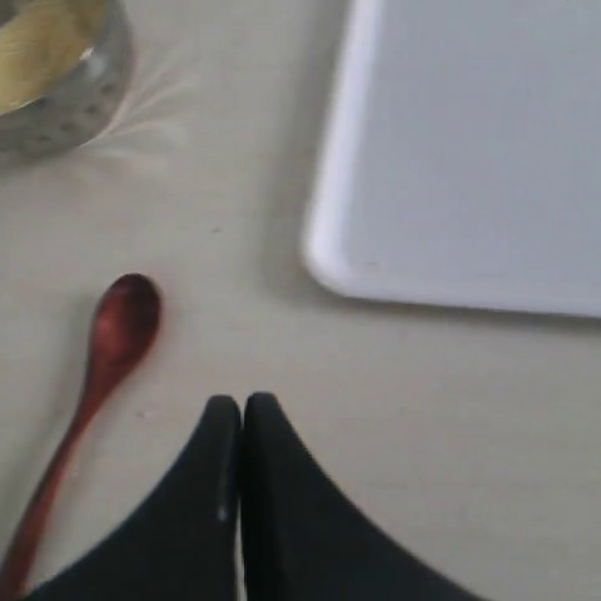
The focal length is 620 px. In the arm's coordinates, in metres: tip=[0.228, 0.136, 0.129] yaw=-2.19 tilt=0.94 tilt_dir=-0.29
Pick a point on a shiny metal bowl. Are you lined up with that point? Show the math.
Shiny metal bowl: at (60, 119)
Spot straight below the gripper: (391, 529)
Offset right in the image ~ -0.161 m
Offset up in the image ~ 0.227 m
Image right, in the arm's axes = (cos(yaw), sin(yaw)) = (cos(-2.19), sin(-2.19)) = (-0.580, -0.814)
Image up, in the arm's axes = (-sin(yaw), cos(yaw)) = (0.814, -0.580)
Move = offset right * image right + offset up * image up = -0.161 * (-0.580, -0.814) + 0.227 * (0.814, -0.580) = (0.278, -0.001) m
Goal = tip + move = (0.228, 0.136) + (0.278, -0.001) = (0.506, 0.135) m
Distance to move = sqrt(0.278**2 + (-0.001)**2) = 0.278 m
Lined up (within 0.02 m)? 0.278 >= 0.02, so no
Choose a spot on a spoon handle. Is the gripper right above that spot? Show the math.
Spoon handle: at (13, 572)
Spot straight below the gripper: (391, 529)
Offset right in the image ~ -0.170 m
Offset up in the image ~ -0.011 m
Image right, in the arm's axes = (cos(yaw), sin(yaw)) = (cos(-2.19), sin(-2.19)) = (-0.580, -0.814)
Image up, in the arm's axes = (-sin(yaw), cos(yaw)) = (0.814, -0.580)
Move = offset right * image right + offset up * image up = -0.170 * (-0.580, -0.814) + (-0.011) * (0.814, -0.580) = (0.090, 0.145) m
Goal = tip + move = (0.228, 0.136) + (0.090, 0.145) = (0.318, 0.281) m
Distance to move = sqrt(0.090**2 + 0.145**2) = 0.171 m
Lined up (within 0.02 m)? 0.171 >= 0.02, so no
